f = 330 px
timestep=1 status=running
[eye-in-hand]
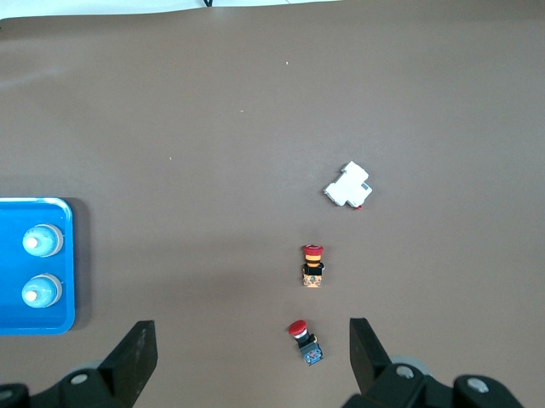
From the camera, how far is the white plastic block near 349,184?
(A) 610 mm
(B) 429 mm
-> A
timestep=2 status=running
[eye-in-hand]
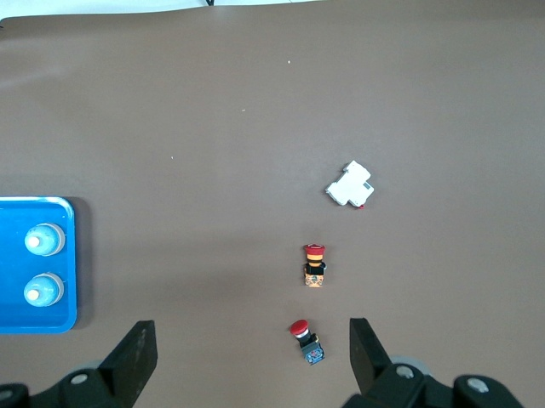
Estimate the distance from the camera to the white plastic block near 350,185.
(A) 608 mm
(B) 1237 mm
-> A
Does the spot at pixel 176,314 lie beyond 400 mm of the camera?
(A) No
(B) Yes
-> B
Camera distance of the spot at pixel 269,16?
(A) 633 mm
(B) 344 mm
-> A
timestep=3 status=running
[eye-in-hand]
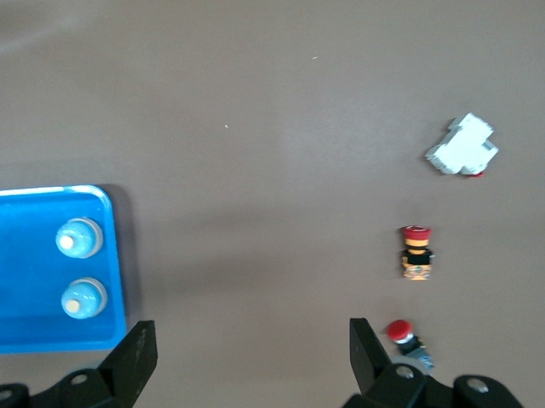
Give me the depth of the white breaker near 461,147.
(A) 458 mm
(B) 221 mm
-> A
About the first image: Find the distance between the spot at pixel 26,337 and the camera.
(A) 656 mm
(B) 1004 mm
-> A
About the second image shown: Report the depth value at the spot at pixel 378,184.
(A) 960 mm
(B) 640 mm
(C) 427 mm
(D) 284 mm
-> B
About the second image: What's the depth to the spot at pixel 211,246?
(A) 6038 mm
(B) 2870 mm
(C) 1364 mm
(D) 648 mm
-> D
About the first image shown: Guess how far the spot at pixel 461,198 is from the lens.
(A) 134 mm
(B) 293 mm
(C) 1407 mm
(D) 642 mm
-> D
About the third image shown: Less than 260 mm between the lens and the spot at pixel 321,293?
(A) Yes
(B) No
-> B
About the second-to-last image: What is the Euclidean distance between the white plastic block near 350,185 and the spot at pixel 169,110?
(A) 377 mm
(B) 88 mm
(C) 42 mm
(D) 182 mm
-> A
